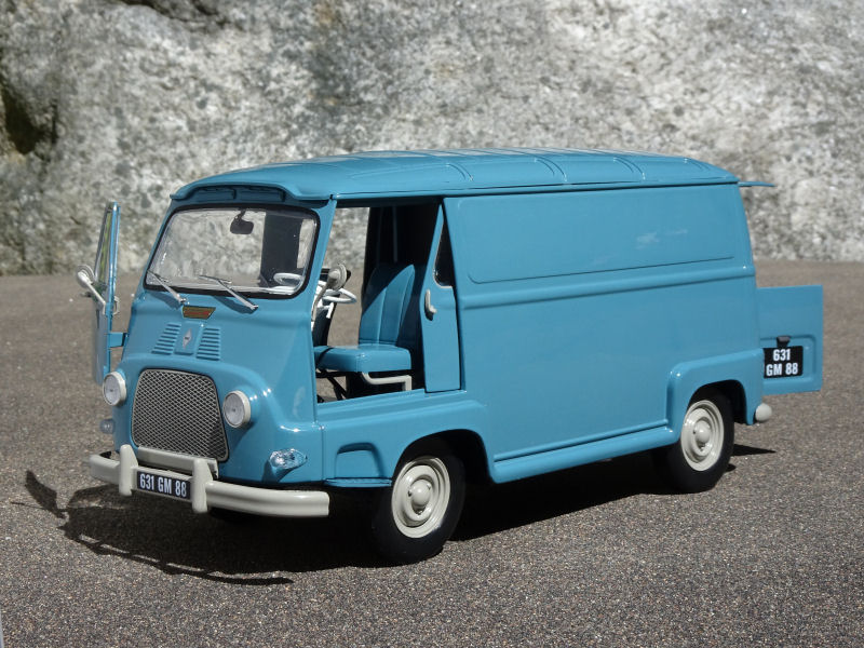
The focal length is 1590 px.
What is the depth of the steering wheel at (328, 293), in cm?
43.0
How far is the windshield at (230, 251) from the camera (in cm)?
43.6
